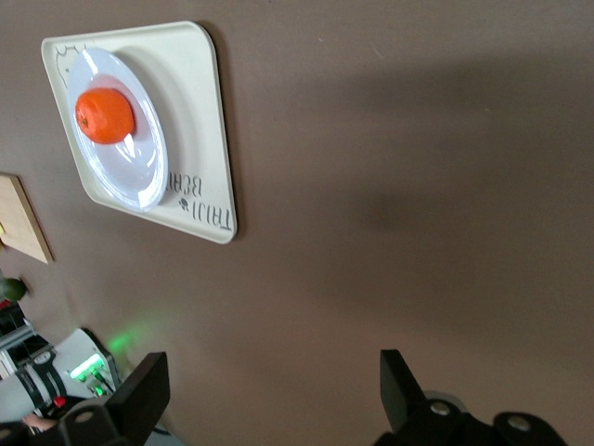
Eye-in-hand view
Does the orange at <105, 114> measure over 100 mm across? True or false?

false

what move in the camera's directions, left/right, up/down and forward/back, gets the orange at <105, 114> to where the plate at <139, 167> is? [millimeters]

right: 7 / down: 55 / forward: 86

